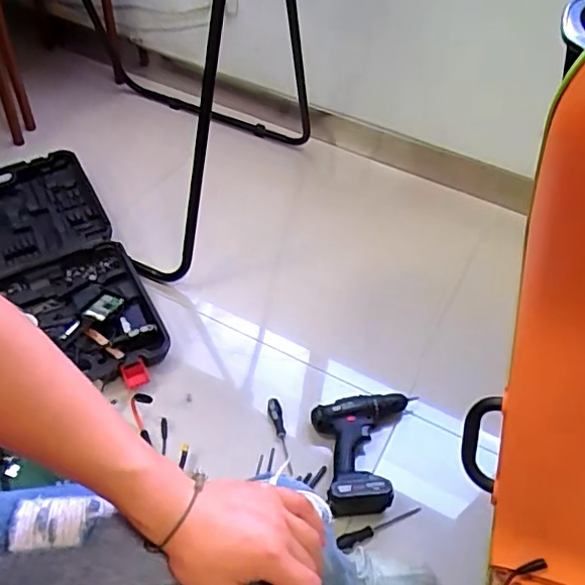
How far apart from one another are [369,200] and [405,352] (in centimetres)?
53.1

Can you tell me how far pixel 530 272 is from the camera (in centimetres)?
56.8

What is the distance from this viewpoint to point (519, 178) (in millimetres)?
1357

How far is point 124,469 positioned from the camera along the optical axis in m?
0.43

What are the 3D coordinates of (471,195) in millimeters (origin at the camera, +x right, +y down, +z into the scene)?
(441, -240, 1457)

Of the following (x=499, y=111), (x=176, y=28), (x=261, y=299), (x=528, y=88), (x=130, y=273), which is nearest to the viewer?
(x=528, y=88)

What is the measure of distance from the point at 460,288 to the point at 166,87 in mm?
1012

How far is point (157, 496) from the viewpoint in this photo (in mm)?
430

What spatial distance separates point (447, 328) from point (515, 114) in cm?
75.6

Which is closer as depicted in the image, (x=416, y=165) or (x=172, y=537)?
(x=172, y=537)

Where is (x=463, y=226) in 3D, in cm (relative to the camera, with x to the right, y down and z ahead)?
(43.7, -16.9, 151.2)

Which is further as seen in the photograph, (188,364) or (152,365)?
(188,364)

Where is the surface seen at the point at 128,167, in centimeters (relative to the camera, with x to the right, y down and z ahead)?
(-47.8, -36.4, 172.5)

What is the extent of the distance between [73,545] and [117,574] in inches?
1.64

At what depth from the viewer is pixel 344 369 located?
80.56 inches

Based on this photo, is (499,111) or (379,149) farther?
(379,149)

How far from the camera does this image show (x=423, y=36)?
859 millimetres

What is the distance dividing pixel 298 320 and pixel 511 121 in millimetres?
1132

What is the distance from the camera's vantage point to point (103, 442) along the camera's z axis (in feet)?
1.41

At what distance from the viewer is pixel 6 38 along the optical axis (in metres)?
1.53

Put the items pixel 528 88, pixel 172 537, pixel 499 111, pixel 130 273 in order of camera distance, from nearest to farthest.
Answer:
pixel 172 537 → pixel 528 88 → pixel 499 111 → pixel 130 273

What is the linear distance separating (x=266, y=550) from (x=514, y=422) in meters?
0.39

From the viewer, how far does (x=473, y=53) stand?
0.87 m
